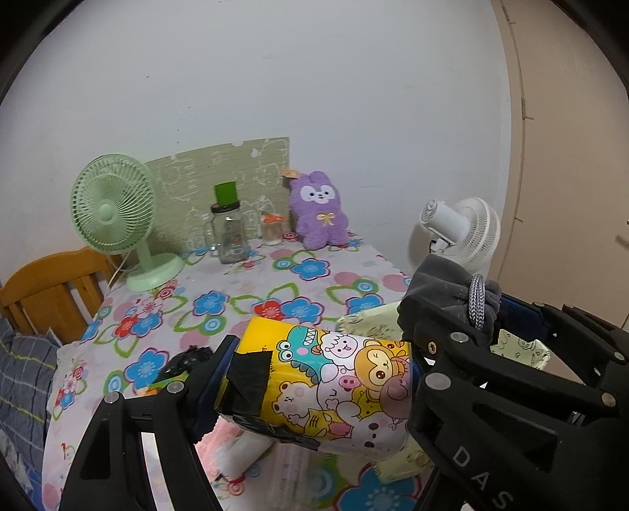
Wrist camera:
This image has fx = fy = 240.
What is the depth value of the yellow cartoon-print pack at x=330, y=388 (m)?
0.083 metres.

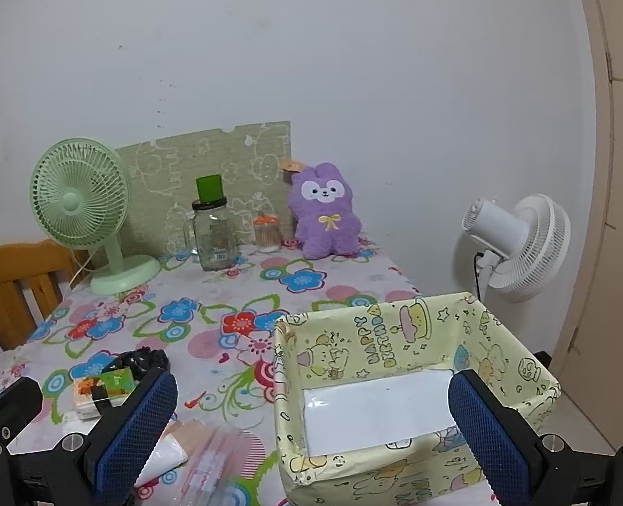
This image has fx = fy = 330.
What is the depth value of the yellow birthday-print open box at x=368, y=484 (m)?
0.159 metres.

